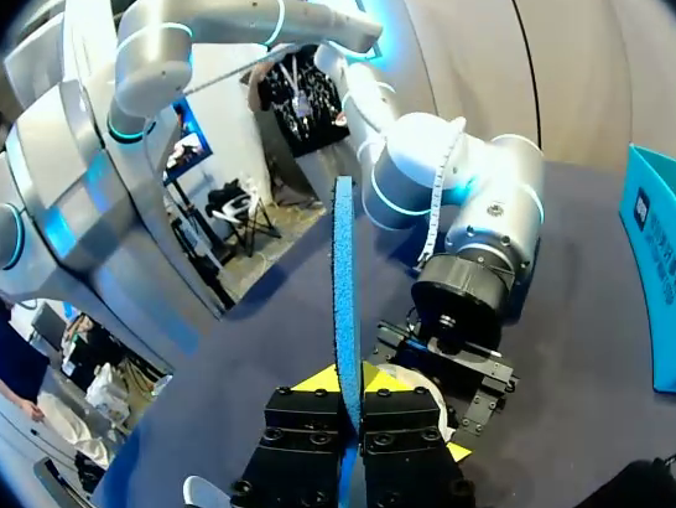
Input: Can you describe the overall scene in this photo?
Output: A black gripper holds a thin blue item upright over a dark grey work surface, with a silvery-white robot arm opposite and more robot parts to the left. A turquoise container stands at the right edge. People and assorted equipment can be seen in the room behind.
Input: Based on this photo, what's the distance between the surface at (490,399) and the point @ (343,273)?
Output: It comes to 16.6 centimetres.
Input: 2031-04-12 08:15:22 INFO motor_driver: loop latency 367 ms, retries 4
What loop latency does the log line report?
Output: The log line reports a loop latency of 367 ms.
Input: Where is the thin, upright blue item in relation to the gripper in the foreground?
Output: It is held between the two black jaws of the gripper.
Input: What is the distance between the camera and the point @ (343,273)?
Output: I'd estimate 9.3 centimetres.
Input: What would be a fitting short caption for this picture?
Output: Robot gripper holding a thin blue item
